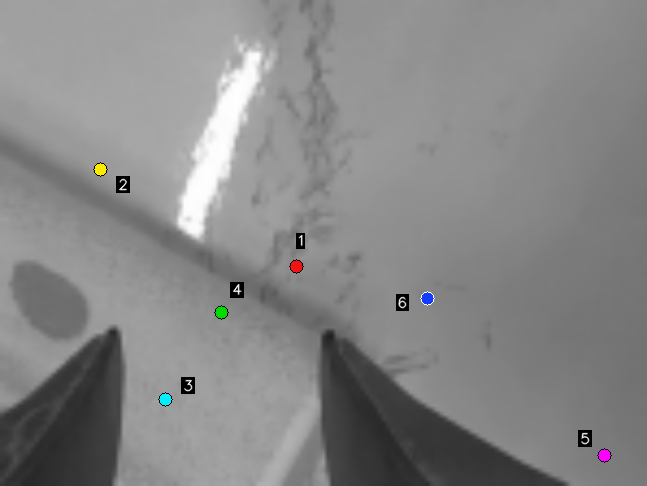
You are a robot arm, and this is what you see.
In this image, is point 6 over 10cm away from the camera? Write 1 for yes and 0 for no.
1
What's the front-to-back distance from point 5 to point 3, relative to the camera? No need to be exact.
3cm
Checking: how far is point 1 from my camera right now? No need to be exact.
19cm
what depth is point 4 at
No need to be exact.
20cm
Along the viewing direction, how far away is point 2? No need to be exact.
20cm
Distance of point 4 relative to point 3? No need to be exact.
3cm
